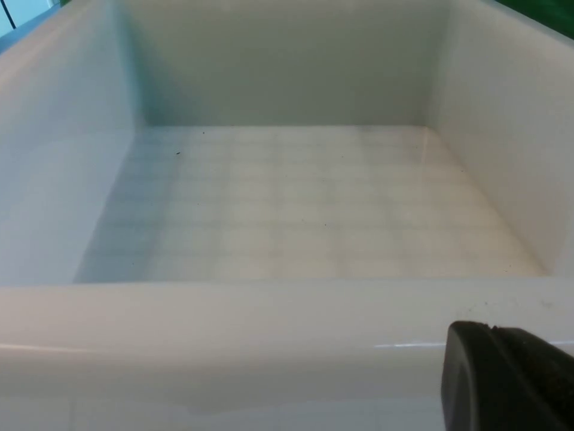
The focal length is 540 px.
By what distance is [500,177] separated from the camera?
16.67 inches

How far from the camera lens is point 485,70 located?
45.1 centimetres

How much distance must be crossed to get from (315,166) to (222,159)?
8.6cm

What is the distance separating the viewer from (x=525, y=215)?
389 millimetres

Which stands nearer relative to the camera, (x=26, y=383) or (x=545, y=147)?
(x=26, y=383)

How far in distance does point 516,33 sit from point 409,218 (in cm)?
15.9

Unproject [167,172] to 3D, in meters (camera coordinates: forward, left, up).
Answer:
(0.471, 0.104, 0.037)

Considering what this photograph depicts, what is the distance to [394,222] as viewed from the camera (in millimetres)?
417

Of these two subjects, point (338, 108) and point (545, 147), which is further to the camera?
point (338, 108)

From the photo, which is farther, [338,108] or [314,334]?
[338,108]

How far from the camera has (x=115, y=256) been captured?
1.222 feet

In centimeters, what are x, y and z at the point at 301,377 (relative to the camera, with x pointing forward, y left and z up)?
(12.7, -0.3, -3.8)

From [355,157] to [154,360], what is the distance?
40.9cm

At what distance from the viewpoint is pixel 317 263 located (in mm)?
377

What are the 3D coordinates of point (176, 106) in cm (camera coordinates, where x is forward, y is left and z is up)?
(55.0, 11.2, 11.0)

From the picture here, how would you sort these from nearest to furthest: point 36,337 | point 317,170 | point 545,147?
point 36,337
point 545,147
point 317,170

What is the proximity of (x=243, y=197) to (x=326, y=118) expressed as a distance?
0.564ft

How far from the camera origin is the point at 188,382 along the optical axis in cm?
12.6

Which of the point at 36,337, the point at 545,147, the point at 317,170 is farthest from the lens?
the point at 317,170

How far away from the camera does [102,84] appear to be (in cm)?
42.5

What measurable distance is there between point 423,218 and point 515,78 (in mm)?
124

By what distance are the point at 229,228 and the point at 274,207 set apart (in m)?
0.046

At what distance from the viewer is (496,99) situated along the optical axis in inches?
17.09
